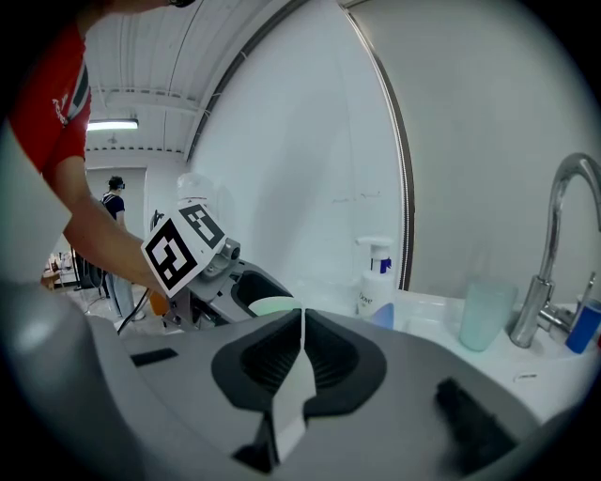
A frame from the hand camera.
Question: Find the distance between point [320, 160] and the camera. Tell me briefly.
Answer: I'd say 353 mm.

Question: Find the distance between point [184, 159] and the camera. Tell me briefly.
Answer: I'd say 2543 mm.

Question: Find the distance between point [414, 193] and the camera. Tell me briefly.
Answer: I'd say 326 mm.

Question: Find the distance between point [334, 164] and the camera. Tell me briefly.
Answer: I'd say 327 mm.

